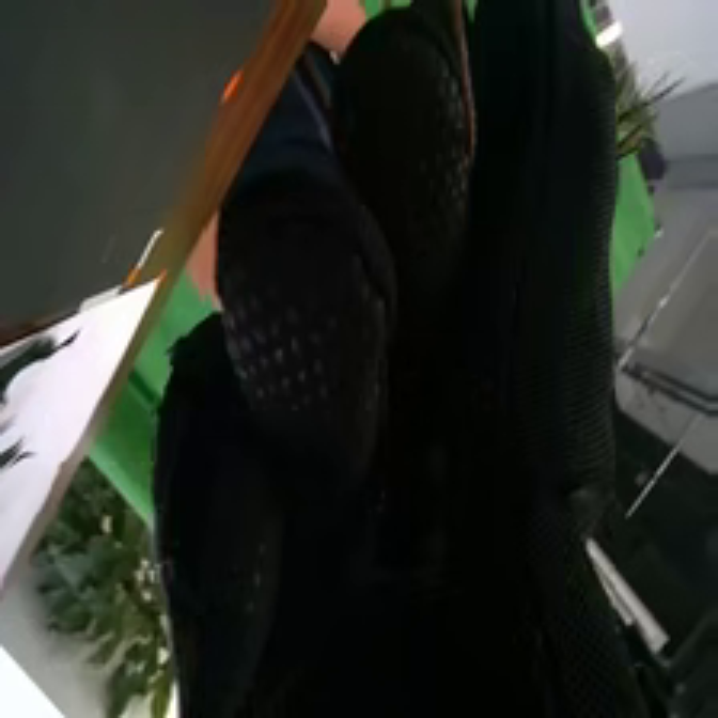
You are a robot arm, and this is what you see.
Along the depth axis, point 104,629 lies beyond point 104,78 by 2.333 metres.
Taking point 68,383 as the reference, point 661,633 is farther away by 1.967 metres.
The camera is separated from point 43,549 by 2.414 metres.
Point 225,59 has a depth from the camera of 0.241 metres.
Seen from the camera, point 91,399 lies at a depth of 0.338 metres.
